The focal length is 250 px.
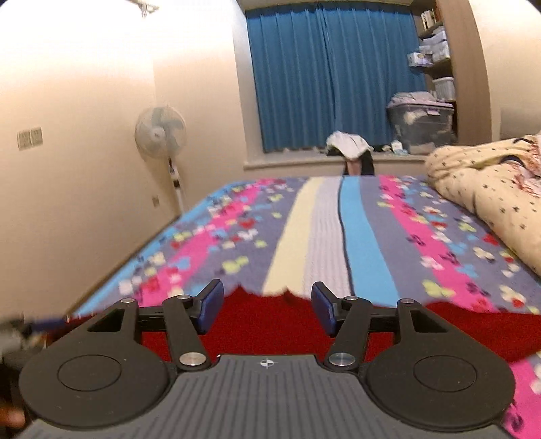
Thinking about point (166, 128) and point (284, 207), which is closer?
point (284, 207)

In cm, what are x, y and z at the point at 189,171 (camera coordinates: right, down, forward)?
(-71.4, -50.0, 219.6)

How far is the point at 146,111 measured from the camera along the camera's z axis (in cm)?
168.7

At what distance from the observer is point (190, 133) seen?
2.06m

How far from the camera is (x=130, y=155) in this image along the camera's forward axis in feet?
5.70

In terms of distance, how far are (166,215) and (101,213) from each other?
2.600 ft

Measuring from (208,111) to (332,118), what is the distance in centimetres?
124.8

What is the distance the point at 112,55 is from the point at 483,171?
8.061ft

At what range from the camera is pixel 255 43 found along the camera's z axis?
2214mm

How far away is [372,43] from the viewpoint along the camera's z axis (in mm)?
1959

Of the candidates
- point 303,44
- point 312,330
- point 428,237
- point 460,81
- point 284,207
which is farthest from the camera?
point 303,44

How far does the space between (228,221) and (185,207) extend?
4.630ft

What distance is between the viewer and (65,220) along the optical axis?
3.797 ft

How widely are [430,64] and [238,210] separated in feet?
8.07

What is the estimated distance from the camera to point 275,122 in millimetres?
2541

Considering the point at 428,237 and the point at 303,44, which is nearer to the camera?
the point at 428,237

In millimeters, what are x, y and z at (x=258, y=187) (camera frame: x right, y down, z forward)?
(-54, -217, 1435)

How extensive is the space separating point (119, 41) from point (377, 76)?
2.45 m

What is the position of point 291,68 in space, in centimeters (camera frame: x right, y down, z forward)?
(24.2, -163.9, 226.3)

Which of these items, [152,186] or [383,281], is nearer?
[383,281]

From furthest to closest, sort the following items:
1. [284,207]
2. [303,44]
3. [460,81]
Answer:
[303,44] > [460,81] > [284,207]

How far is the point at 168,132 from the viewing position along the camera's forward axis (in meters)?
1.76

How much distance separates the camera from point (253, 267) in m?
0.66
